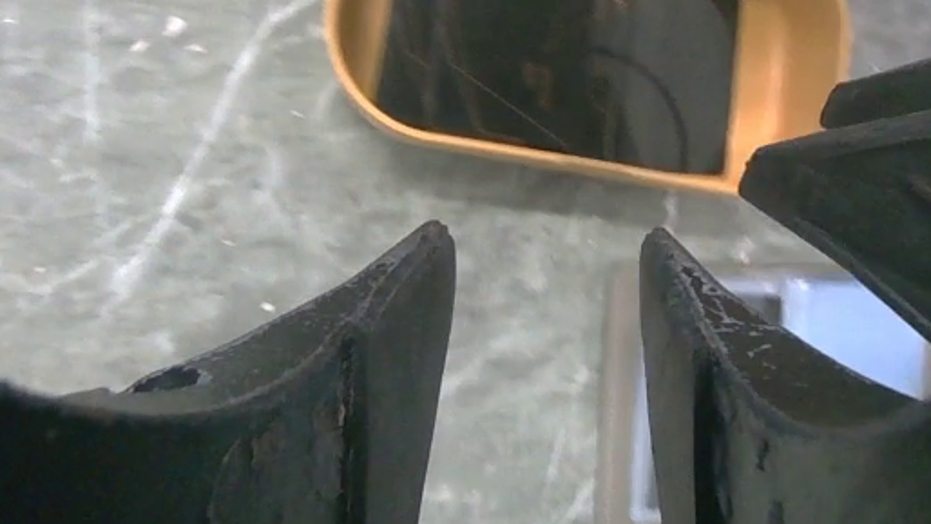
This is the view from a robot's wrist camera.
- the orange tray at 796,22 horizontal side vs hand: Right.
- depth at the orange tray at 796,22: 32 cm.
